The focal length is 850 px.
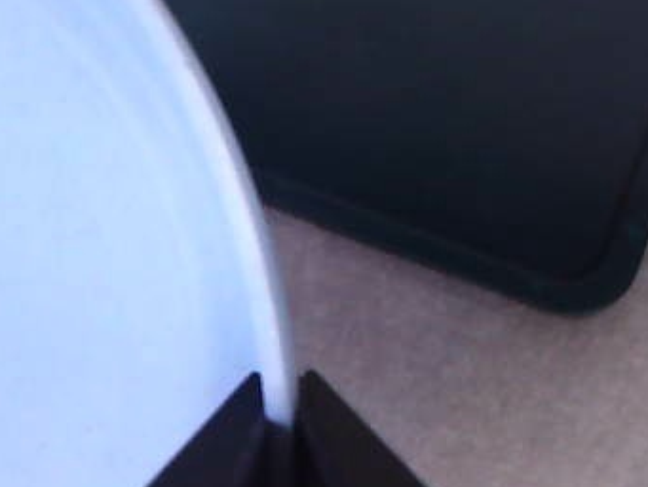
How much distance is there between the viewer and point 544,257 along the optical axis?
0.333 metres

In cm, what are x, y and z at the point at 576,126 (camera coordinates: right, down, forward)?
(9.9, -4.6, 34.2)

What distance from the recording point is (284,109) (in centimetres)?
36.2

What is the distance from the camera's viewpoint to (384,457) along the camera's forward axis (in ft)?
0.312

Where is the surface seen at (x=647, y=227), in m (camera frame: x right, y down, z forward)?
(0.120, -0.006, 0.327)

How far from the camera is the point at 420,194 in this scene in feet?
1.134

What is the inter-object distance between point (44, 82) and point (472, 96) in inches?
9.27

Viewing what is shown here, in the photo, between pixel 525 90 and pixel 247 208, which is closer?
pixel 247 208

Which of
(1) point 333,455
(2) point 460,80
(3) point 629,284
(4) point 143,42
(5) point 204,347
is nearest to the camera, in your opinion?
(1) point 333,455

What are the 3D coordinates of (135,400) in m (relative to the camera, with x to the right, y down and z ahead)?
(-0.033, 0.027, 0.148)

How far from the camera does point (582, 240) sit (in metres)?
0.332

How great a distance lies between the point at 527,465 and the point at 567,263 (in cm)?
7.6

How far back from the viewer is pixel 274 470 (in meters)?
0.105

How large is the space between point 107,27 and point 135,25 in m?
0.018

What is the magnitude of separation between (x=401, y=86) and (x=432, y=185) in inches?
1.76

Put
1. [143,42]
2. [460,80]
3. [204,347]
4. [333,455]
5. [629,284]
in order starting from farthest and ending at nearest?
[460,80] → [629,284] → [204,347] → [143,42] → [333,455]

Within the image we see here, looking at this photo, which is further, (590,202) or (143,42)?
(590,202)

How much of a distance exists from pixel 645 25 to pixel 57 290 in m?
0.278

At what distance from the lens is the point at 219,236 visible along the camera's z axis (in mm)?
138

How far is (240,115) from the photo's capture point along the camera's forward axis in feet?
1.195

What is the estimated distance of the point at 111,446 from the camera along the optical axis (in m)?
0.150

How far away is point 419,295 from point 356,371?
0.039 meters

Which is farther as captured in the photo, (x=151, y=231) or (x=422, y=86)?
(x=422, y=86)
